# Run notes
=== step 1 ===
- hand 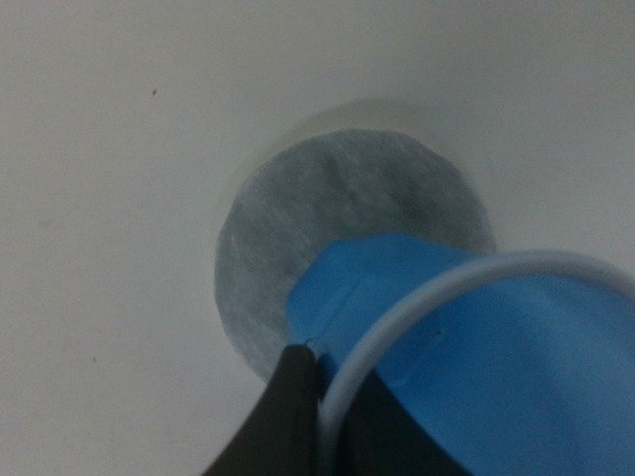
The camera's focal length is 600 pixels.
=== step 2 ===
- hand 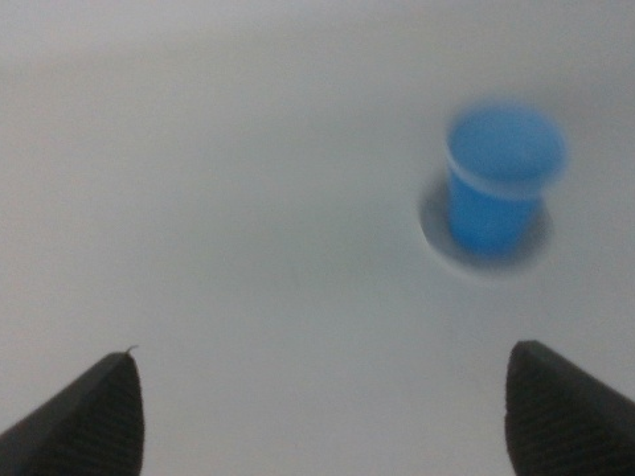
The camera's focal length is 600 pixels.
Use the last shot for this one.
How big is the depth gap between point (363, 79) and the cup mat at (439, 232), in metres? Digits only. 0.103
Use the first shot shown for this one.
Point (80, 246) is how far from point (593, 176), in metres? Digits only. 0.168
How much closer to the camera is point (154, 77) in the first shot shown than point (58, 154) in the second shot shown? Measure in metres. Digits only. 0.306
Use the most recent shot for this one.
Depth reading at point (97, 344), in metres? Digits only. 0.384
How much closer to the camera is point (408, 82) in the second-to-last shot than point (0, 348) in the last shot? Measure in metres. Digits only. 0.193
